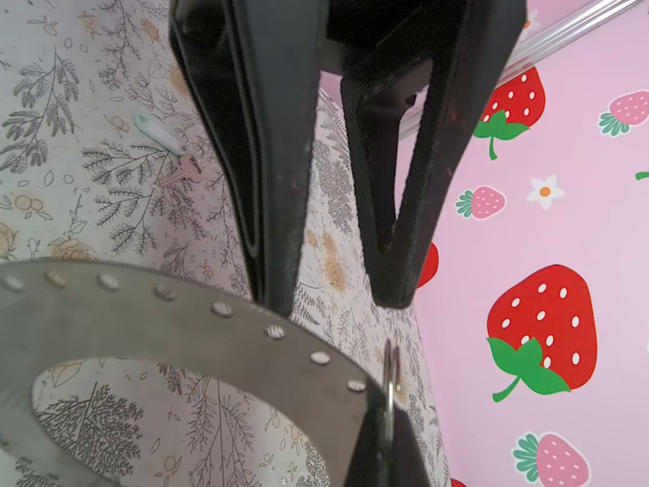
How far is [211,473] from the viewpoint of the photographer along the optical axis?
0.968 feet

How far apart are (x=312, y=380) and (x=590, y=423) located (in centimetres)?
59.5

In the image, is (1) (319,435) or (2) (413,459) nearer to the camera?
(2) (413,459)

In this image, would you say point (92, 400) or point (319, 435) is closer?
point (319, 435)

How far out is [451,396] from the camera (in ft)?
2.11

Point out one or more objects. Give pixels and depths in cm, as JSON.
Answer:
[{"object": "white tag", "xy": [160, 131], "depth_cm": 37.2}, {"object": "key", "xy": [184, 174], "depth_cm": 37.5}]

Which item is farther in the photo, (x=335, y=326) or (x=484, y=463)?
(x=484, y=463)

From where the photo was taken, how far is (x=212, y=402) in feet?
1.03

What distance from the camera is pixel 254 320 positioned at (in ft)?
0.29

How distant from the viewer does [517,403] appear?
22.83 inches

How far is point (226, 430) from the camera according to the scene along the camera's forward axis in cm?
31.6

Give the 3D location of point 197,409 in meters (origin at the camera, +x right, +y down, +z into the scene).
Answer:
(-0.084, 0.107, 0.304)

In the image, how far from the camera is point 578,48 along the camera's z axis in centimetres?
69.6

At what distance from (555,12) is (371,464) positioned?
886 mm

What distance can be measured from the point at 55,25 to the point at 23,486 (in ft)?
0.95

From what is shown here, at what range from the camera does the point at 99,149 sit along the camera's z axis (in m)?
0.32

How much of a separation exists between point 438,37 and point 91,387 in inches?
10.22

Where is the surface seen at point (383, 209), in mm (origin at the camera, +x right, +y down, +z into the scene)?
(18, -10, 115)
